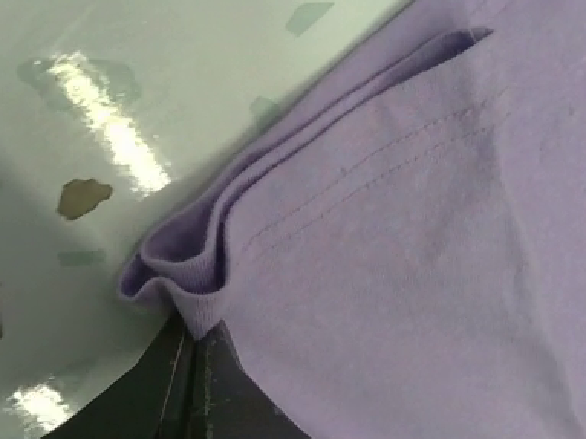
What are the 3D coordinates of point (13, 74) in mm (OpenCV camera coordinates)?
(-55, -29, 113)

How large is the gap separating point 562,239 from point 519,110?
0.057 m

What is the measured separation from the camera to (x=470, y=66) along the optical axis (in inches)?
6.78

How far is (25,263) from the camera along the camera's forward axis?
0.124m

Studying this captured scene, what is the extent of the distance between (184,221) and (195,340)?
3.1 centimetres

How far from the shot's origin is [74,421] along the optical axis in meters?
0.081

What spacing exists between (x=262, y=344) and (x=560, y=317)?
131 mm

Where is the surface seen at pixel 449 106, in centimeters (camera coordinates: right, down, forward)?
(4.3, -3.2, 17.2)

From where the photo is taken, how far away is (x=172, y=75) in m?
0.130

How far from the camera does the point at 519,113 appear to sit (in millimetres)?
192

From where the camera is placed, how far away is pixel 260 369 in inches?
6.45

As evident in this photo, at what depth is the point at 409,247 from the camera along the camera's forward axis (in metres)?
0.179

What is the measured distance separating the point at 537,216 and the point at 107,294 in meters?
0.147

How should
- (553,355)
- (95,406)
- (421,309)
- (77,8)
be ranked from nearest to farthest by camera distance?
(95,406)
(77,8)
(421,309)
(553,355)

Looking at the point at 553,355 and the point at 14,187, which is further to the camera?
the point at 553,355

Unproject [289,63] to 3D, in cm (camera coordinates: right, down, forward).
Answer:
(-0.1, -3.8, 14.5)

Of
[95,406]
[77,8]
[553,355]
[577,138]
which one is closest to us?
[95,406]

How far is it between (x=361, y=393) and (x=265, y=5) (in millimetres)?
119

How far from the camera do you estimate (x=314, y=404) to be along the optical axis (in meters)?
0.179

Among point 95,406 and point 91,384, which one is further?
point 91,384

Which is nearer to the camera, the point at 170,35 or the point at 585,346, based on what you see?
the point at 170,35

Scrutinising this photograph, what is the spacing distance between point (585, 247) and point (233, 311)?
0.146 metres

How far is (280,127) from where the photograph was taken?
0.147 meters
